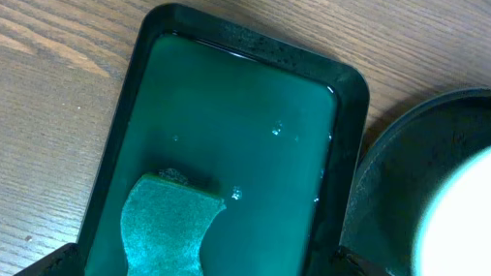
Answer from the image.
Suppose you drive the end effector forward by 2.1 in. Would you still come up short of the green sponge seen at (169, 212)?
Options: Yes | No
Yes
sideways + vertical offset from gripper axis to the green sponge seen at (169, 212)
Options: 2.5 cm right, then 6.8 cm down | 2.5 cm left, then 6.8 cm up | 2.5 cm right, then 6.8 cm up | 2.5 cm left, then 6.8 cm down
2.5 cm left, then 6.8 cm down
